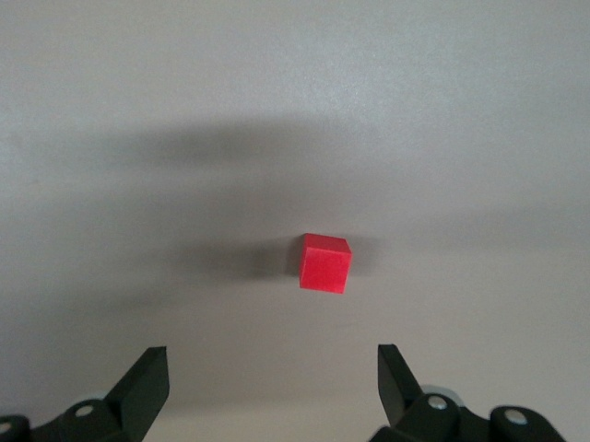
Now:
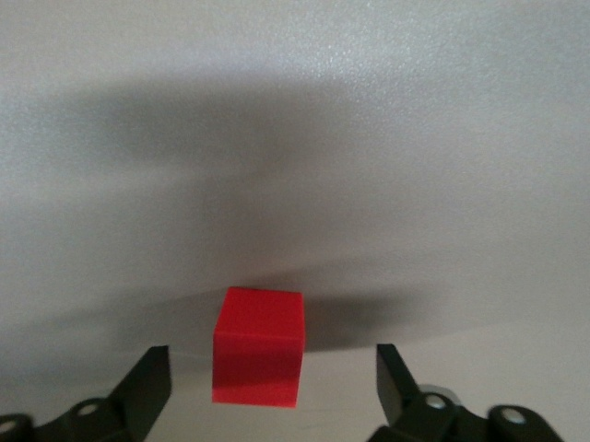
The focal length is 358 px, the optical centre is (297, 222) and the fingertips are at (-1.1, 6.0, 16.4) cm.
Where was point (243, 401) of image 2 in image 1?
[317, 286]
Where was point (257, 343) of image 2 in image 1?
[327, 254]
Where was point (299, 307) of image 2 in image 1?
[346, 244]
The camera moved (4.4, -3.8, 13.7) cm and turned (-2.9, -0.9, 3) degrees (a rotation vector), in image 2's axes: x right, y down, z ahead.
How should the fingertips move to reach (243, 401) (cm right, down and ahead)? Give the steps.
Match in image 1: (317, 286)
Lens distortion: small
Corrected for the turn = (317, 286) rotated by (2.9, 0.9, -3) degrees = (325, 266)
Disparity in y = 266 - 401 = -135 px
Pixels from centre = 266 - 222 = 44 px
Depth = (focal length * move down - pixels from centre * move ahead) / disparity = (358 * (-3.8) - 44 * 13.7) / (-135) = (-1360.4 - 602.8) / (-135) = -1963.2 / (-135) = 14.5 cm
Right of the camera = (x - centre x) * depth / focal length = (243 - 297) * 14.5 / 358 = -2.2 cm
Down from the camera = (y - centre y) * depth / focal length = (401 - 222) * 14.5 / 358 = 7.2 cm
Offset = (right, down, depth) - fingertips = (-2.2, 7.2, 14.5) - (-1.1, 6.0, 16.4) = (-1.1, 1.2, -1.9) cm
Between the fingers? maybe
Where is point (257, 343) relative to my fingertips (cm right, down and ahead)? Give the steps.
Match in image 1: (327, 254)
Lens distortion: small
Corrected for the turn = (327, 254) rotated by (2.9, 0.9, -3) degrees = (334, 234)
Disparity in y = 234 - 343 = -109 px
Pixels from centre = 234 - 222 = 12 px
Depth = (focal length * move down - pixels from centre * move ahead) / disparity = (358 * (-3.8) - 12 * 13.7) / (-109) = (-1360.4 - 164.4) / (-109) = -1524.8 / (-109) = 14.0 cm
Right of the camera = (x - centre x) * depth / focal length = (257 - 297) * 14.0 / 358 = -1.6 cm
Down from the camera = (y - centre y) * depth / focal length = (343 - 222) * 14.0 / 358 = 4.7 cm
Offset = (right, down, depth) - fingertips = (-1.6, 4.7, 14.0) - (-1.1, 6.0, 16.4) = (-0.5, -1.3, -2.4) cm
Between the fingers? maybe
